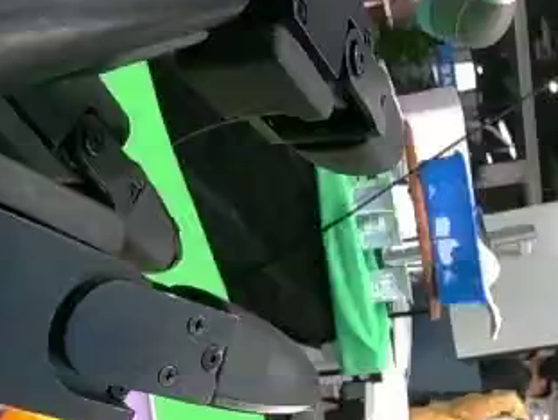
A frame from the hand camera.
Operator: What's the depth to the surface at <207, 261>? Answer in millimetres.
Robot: about 607 mm
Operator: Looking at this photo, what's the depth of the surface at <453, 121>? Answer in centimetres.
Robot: about 209.3 cm
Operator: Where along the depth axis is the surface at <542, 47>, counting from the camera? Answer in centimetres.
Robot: about 573.7 cm
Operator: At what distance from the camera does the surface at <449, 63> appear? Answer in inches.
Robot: about 235.7 in
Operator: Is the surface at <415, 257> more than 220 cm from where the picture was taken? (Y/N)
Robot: N
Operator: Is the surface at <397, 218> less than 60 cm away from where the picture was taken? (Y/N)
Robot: N
